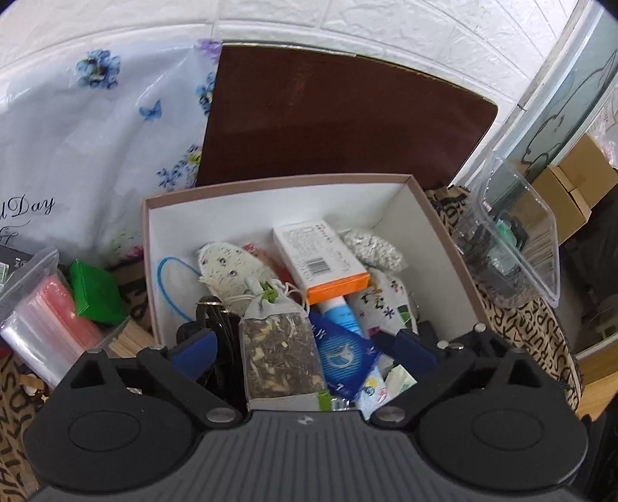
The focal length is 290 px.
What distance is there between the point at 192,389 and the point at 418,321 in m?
0.32

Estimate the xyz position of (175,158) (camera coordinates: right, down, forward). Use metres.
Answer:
(-0.112, -0.089, 0.219)

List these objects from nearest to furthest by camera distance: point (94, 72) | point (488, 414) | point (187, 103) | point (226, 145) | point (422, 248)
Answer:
1. point (488, 414)
2. point (94, 72)
3. point (187, 103)
4. point (226, 145)
5. point (422, 248)

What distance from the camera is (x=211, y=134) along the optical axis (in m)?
0.22

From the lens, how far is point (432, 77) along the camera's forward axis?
10.62 inches

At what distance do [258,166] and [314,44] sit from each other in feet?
0.47

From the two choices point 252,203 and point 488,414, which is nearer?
point 488,414

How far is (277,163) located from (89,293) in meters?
0.24

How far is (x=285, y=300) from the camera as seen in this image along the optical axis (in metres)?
0.24

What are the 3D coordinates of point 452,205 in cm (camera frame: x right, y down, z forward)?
(29.4, -11.3, 51.2)

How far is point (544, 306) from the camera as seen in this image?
0.45 meters

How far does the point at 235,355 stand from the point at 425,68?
16.09 inches

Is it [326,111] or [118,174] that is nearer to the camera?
[118,174]

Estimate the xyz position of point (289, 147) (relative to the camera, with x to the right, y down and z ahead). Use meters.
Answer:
(-0.017, -0.120, 0.285)

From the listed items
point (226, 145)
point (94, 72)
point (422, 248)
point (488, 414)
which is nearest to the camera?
point (488, 414)

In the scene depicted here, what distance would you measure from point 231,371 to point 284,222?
7.09 inches

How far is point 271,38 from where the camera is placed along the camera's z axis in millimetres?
196

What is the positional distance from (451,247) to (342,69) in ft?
0.72

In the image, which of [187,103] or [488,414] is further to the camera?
[187,103]

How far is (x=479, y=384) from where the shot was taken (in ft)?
0.24

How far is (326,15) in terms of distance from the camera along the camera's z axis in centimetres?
19.3

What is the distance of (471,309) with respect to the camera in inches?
10.75

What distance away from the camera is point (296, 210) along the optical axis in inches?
12.37
